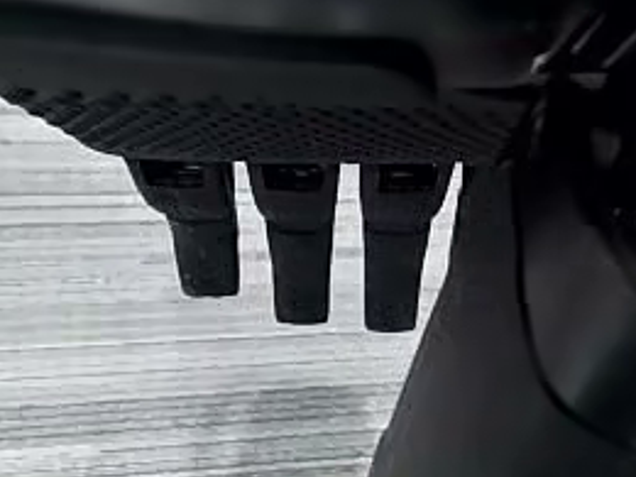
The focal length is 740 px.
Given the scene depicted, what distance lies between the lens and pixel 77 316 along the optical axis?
22.74 inches

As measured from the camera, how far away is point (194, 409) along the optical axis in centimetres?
56.4

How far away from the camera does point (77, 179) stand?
1.999 feet

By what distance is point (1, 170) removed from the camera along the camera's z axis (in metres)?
0.608

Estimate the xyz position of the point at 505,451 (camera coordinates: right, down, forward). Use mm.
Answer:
(16, 18, 61)

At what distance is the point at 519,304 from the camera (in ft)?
0.193

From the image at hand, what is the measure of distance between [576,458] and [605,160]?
0.078 ft

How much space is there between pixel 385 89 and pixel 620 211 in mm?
21

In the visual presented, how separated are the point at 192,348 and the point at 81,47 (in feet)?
1.753

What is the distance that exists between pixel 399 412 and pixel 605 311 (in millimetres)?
31

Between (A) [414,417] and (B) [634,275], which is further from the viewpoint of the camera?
(A) [414,417]

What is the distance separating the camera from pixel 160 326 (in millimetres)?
580

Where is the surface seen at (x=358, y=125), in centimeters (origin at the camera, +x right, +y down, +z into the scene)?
(0.4, -1.0, 7.0)

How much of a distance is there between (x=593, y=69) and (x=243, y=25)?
27mm

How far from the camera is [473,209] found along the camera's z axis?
0.068m

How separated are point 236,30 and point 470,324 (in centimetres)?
3.1

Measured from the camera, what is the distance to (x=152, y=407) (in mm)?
562

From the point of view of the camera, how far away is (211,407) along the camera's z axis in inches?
22.26

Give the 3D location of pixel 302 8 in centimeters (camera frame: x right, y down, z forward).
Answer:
(-0.1, -1.6, 5.4)
